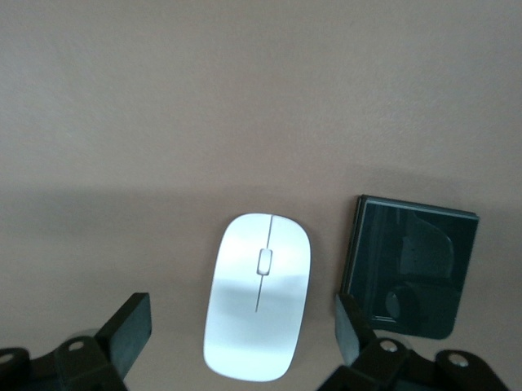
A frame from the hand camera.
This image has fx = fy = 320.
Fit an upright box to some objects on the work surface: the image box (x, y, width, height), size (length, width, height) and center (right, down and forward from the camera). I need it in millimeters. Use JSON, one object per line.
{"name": "white computer mouse", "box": [204, 213, 107, 168], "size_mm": [100, 54, 24], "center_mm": [-2, 62, 193]}

